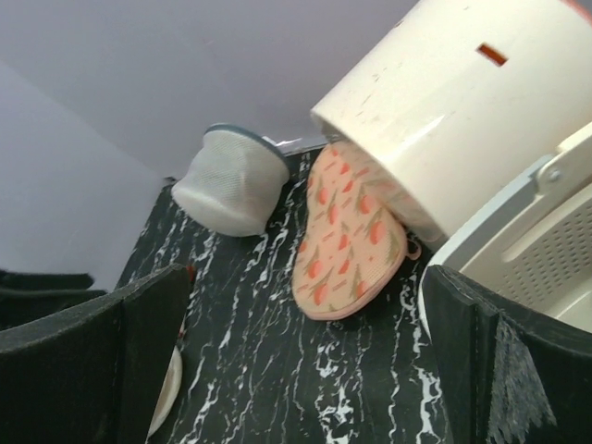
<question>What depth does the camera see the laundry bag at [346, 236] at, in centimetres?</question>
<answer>I'd estimate 52.1 centimetres.</answer>
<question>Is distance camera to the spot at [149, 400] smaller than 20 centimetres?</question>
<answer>Yes</answer>
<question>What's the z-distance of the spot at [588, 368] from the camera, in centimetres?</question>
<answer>5.7 centimetres or so.</answer>
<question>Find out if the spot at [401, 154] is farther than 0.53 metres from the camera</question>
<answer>No</answer>
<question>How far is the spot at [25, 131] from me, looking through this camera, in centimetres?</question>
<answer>Looks like 81.9 centimetres.</answer>
